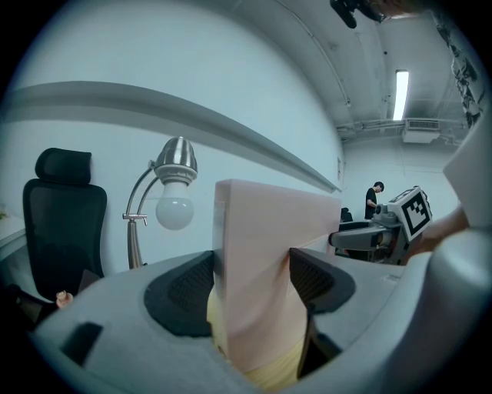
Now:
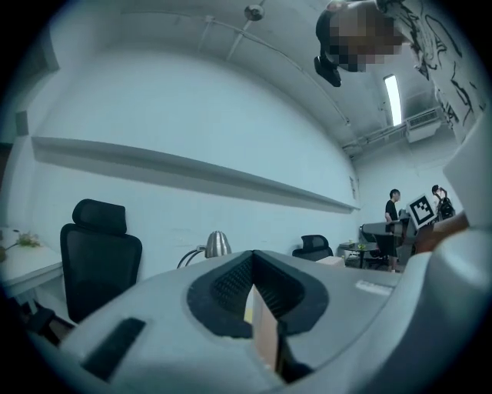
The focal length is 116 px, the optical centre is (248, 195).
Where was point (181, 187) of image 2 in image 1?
[156, 130]
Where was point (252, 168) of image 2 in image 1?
[241, 116]
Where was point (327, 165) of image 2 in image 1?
[319, 138]
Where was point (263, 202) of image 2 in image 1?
[248, 160]
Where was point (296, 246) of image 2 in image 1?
hidden
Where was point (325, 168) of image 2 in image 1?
[317, 141]
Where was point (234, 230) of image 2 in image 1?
[214, 185]
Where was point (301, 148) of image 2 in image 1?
[296, 112]
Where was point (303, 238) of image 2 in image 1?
hidden
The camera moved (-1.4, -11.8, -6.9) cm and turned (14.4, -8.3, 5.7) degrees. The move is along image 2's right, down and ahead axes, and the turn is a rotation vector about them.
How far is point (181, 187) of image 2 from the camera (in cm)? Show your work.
In image 1: (156, 130)
Lens distortion: too large to triangulate
Estimated depth ≈ 69.9 cm
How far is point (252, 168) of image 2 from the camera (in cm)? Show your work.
In image 1: (241, 116)
Lens distortion: too large to triangulate
Estimated depth ≈ 82.5 cm
